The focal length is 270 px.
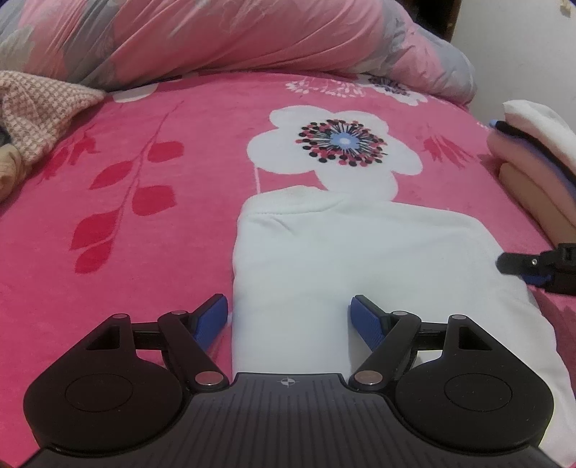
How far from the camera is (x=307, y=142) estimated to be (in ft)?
1.078

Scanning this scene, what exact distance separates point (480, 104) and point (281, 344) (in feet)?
5.911

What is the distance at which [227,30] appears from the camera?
36.6cm

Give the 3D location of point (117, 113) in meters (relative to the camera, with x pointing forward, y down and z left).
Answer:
(0.349, -0.208, 0.286)

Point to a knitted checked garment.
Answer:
(40, 108)

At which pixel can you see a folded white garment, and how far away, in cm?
[360,270], 16.4 cm

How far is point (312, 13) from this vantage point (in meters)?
0.380

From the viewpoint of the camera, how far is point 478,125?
23.00 inches

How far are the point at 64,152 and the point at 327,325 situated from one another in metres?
0.401

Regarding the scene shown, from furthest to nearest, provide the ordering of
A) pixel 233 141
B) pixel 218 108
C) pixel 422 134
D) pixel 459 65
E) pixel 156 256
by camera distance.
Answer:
pixel 459 65
pixel 422 134
pixel 218 108
pixel 233 141
pixel 156 256

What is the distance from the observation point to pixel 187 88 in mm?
412

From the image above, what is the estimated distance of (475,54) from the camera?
43.04 inches

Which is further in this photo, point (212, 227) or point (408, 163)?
point (408, 163)

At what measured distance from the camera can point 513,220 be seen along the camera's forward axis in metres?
0.295

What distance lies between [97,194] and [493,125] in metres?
0.590

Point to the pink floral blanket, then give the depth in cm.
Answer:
[144,216], 21.7 cm

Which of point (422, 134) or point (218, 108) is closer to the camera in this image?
point (218, 108)

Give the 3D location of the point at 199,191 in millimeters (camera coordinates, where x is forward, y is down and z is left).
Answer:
(246, -44, 86)

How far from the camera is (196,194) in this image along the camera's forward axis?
0.242 meters

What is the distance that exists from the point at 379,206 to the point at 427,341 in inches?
5.38
